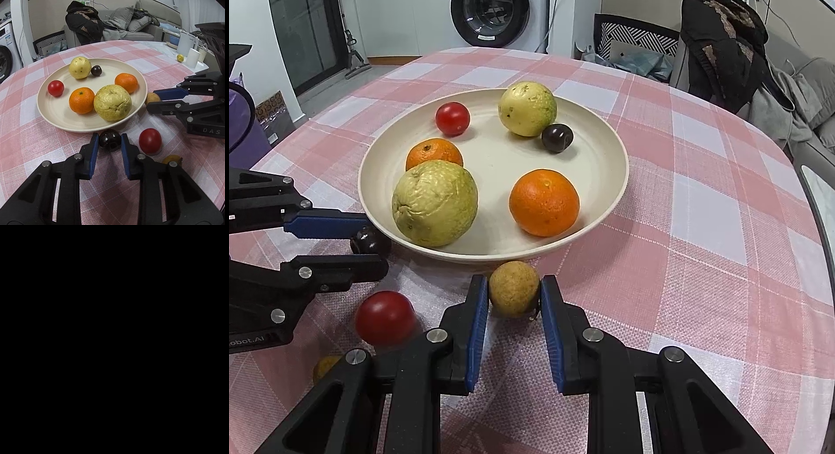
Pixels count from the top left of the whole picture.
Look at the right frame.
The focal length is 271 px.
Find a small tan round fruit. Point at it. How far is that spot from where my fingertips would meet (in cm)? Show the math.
Where the fingertips would meet: at (514, 292), depth ≈ 12.9 cm
Small tan round fruit: at (514, 289), depth ≈ 11.3 cm
Forward = object depth - fingertip depth = 11.3 - 12.9 = -1.6 cm
Right of the fingertips ≈ 0.0 cm
Down from the fingertips ≈ -0.7 cm
Total distance = sqrt(forward^2 + right^2 + down^2) = sqrt((-1.6)^2 + 0.0^2 + (-0.7)^2) = 1.7 cm
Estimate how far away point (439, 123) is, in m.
0.222
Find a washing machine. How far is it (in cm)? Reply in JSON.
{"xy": [495, 10], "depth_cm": 120.8}
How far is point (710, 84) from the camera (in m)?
0.639
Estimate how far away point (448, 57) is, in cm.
43.6
